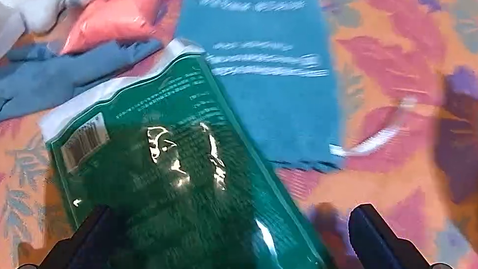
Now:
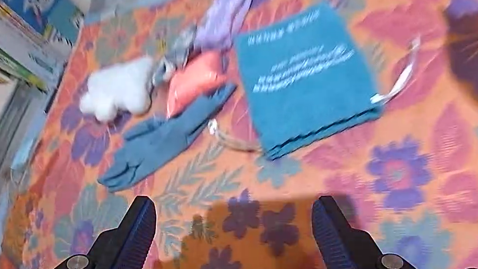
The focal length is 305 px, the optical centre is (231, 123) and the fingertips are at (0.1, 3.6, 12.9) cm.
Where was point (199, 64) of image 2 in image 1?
[128, 0]
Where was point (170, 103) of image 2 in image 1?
[73, 35]
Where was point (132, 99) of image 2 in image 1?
[37, 11]
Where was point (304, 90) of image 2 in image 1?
[245, 91]
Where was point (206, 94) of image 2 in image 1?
[120, 41]
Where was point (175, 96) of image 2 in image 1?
[82, 28]
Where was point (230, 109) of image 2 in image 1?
[141, 74]
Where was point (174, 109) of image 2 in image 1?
[75, 45]
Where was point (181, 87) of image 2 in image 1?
[94, 19]
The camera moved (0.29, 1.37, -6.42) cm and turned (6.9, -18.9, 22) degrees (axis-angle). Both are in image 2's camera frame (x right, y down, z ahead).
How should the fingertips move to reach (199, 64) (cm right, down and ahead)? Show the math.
In image 1: (128, 0)
Lens distortion: too large to triangulate
Estimated depth ≈ 25.9 cm
Right of the camera = (x − centre x) × depth / focal length = (199 − 231) × 25.9 / 305 = -2.7 cm
Down from the camera = (y − centre y) × depth / focal length = (64 − 123) × 25.9 / 305 = -5.0 cm
From the fingertips = (right, down, depth) − fingertips = (-2.7, -5.0, 25.9) − (0.1, 3.6, 12.9) = (-2.8, -8.6, 13.0) cm
Between the fingers? no
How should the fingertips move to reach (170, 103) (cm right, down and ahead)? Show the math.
In image 1: (73, 35)
Lens distortion: too large to triangulate
Estimated depth ≈ 26.2 cm
Right of the camera = (x − centre x) × depth / focal length = (170 − 231) × 26.2 / 305 = -5.2 cm
Down from the camera = (y − centre y) × depth / focal length = (103 − 123) × 26.2 / 305 = -1.7 cm
From the fingertips = (right, down, depth) − fingertips = (-5.2, -1.7, 26.2) − (0.1, 3.6, 12.9) = (-5.3, -5.3, 13.3) cm
Between the fingers? no
